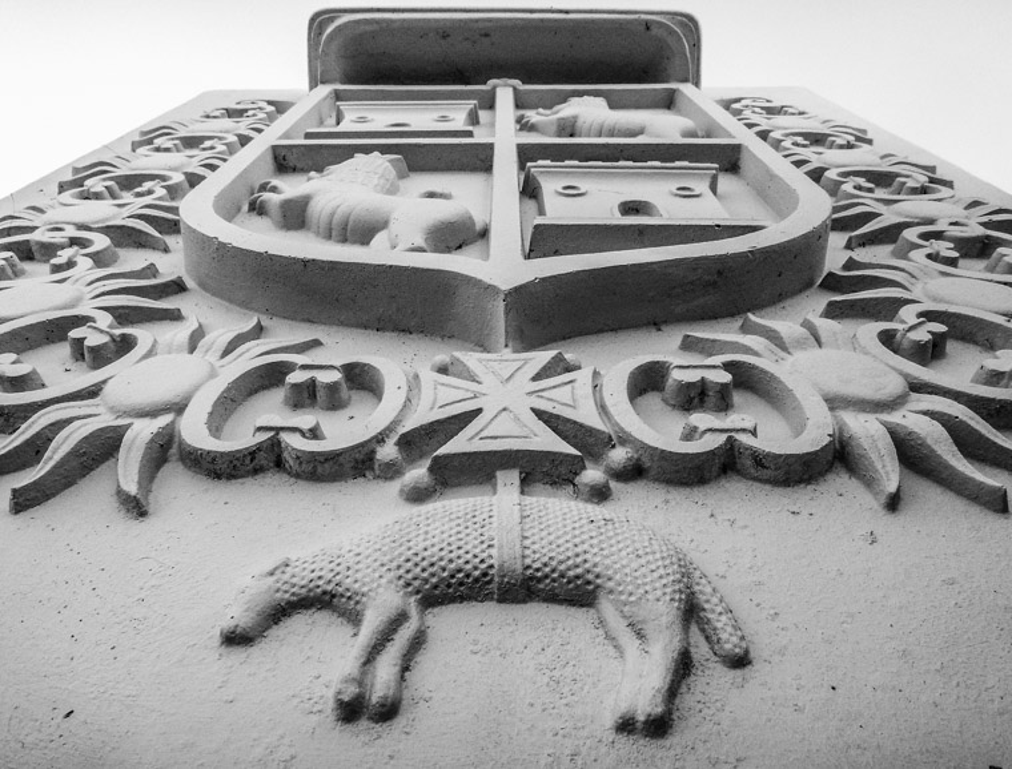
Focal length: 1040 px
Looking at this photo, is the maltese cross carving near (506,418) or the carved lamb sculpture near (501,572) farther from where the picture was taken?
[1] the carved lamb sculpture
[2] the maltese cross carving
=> [2] the maltese cross carving
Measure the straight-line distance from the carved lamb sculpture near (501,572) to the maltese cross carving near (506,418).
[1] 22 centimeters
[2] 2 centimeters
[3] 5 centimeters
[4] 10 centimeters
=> [1] 22 centimeters
